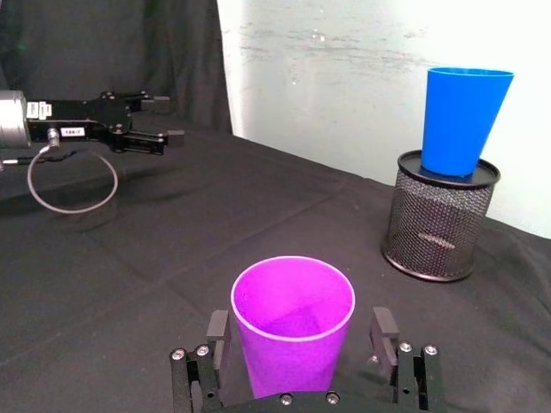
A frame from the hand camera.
- is point <304, 7> behind point <413, 276> depth-wise
- yes
- is point <31, 214> behind point <37, 257> depth-wise
- yes
- is point <303, 178> behind point <141, 141> depth-wise
- yes
- Find the distance between point <362, 50> and the camera. Measure in meters. A rough figure will do. Answer in a sentence.
- In camera coordinates, point <362, 50> has a depth of 0.77 metres.
- Distance from point <413, 276> to point <304, 7> in meters? A rough figure will do. Answer in a sentence.
- Point <304, 7> and point <413, 276> sit about 0.75 metres from each other.
